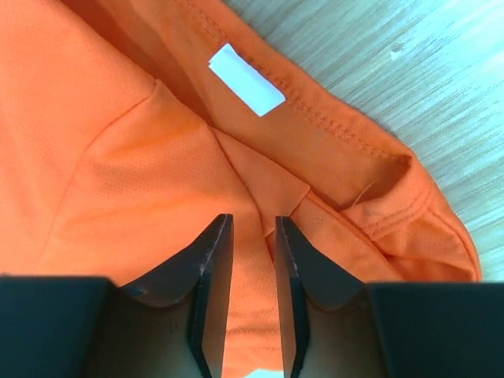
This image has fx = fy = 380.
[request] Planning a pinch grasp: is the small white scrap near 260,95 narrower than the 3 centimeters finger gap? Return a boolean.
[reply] True
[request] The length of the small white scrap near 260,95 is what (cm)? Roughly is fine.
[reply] 3
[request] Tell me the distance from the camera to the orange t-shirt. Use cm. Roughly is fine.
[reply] 16
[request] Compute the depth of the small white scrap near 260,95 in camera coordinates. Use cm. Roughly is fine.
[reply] 14
